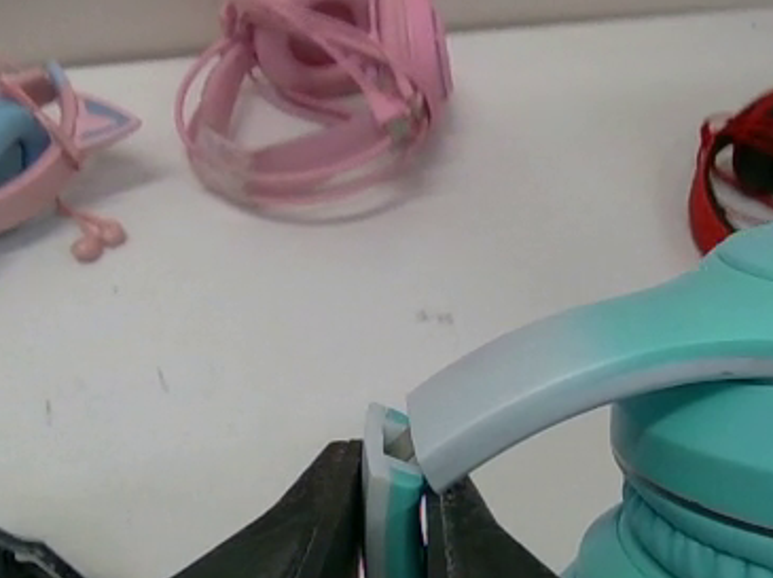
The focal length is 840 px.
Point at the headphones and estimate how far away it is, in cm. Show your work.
Pixel: (327, 34)
Edges: (181, 135), (442, 28)
Size in pixels = √((442 - 181)² + (135 - 28)²) = 282 px
Actual size ≈ 19.6 cm
Distance from the camera = focal length · actual size / size in pixels = 840 · 19.6 / 282 = 58.4 cm
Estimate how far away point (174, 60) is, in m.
0.67
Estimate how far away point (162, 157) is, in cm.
60.0
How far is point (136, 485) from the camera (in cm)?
44.8
